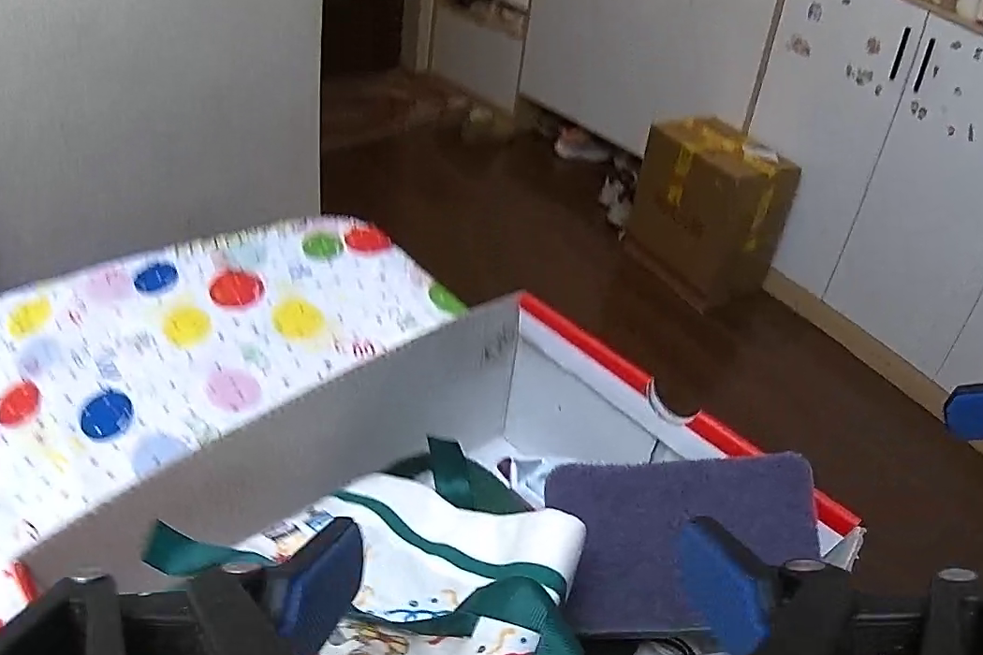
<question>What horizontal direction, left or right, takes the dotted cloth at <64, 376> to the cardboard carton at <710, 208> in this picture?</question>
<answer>right</answer>
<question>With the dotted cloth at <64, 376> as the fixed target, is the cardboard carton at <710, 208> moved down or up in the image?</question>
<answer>down</answer>
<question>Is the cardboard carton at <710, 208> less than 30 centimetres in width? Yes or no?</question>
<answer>no</answer>
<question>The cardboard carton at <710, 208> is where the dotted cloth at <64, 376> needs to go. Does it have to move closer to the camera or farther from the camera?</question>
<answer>farther</answer>
